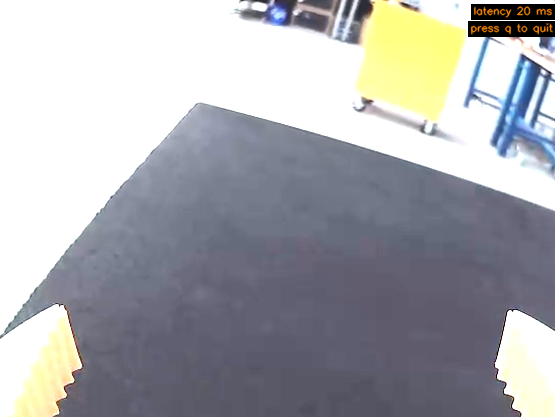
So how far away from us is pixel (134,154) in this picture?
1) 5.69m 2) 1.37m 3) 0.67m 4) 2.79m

3

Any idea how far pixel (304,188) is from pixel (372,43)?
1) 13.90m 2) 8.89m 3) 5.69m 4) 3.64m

4

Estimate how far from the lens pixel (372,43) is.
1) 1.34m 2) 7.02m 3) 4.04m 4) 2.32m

3

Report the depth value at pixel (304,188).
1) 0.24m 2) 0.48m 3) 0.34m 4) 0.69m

4

